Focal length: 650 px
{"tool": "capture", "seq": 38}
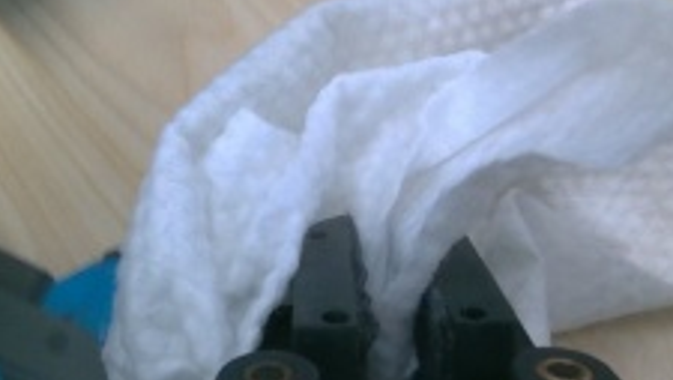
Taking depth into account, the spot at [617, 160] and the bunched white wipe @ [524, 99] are 1.7 centimeters apart.
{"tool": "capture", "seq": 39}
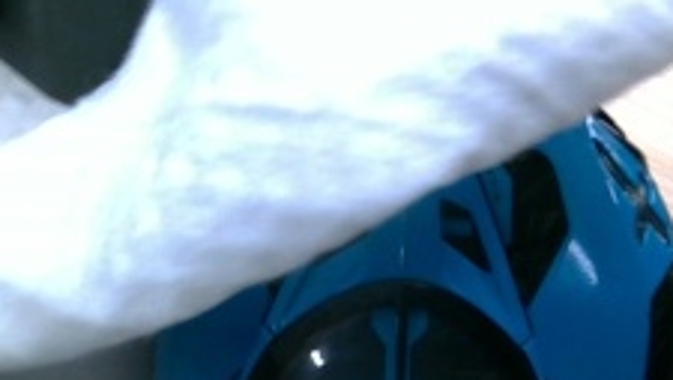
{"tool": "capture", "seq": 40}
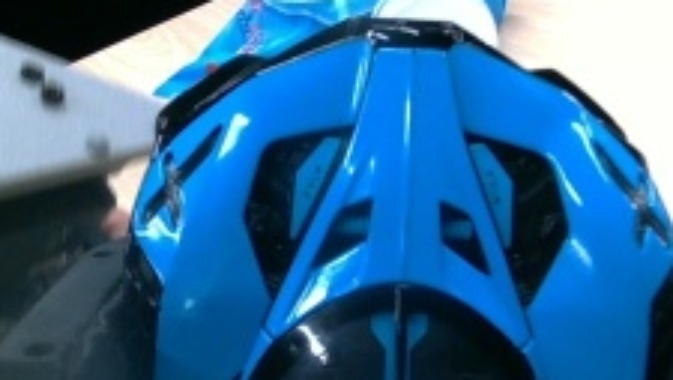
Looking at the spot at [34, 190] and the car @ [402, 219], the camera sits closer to the car @ [402, 219].
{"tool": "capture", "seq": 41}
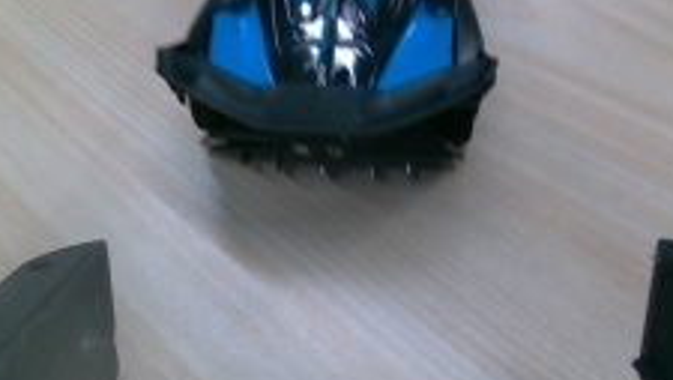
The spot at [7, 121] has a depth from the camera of 17.2 centimeters.
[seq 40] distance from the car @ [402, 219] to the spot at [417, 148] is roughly 0.8 centimeters
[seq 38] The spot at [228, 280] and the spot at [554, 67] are 5.3 centimeters apart.
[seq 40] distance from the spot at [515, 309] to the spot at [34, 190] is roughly 9.0 centimeters
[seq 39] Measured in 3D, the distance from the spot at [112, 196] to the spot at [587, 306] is 5.2 centimeters.
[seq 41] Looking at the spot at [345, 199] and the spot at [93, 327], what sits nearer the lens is the spot at [93, 327].
